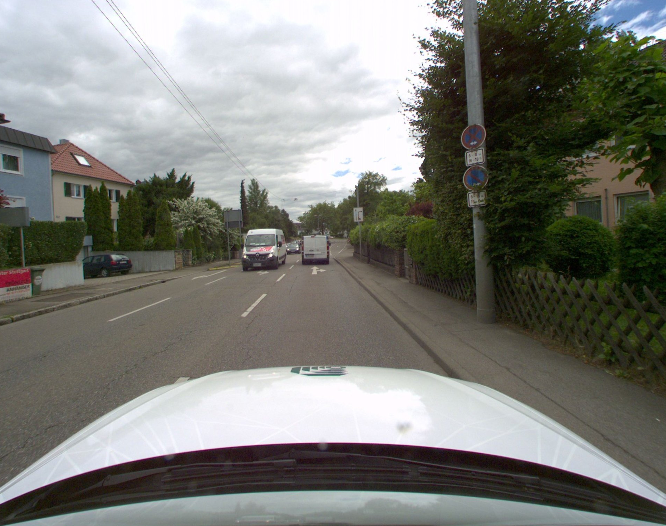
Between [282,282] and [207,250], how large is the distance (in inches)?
703

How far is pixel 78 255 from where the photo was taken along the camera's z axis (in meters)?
13.2

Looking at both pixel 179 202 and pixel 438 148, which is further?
pixel 179 202

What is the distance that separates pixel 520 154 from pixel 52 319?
987 centimetres

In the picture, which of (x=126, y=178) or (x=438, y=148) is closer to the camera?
(x=438, y=148)

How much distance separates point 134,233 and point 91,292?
12326 millimetres

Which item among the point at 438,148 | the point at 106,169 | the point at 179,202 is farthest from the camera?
the point at 106,169

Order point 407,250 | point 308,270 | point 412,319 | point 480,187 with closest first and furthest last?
point 480,187, point 412,319, point 407,250, point 308,270

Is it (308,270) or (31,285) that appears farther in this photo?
(308,270)

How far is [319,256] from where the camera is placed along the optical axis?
21.7 metres

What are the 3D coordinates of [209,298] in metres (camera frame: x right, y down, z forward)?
(-3.35, 0.93, 9.04)

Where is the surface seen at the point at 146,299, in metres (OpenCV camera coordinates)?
(-5.33, 1.00, 9.47)

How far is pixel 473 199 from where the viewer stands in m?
5.55

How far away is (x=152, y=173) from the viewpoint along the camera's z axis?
3423 cm

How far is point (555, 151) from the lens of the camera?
228 inches

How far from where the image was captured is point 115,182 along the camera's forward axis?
104 feet

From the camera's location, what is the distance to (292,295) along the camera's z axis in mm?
9487

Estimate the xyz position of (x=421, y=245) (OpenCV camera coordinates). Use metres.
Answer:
(2.26, -0.46, 8.73)

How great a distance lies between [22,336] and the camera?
233 inches

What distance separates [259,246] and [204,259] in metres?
8.44

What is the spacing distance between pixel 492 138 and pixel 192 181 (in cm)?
3559

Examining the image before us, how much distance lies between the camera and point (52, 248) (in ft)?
39.2

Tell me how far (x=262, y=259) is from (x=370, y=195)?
144ft
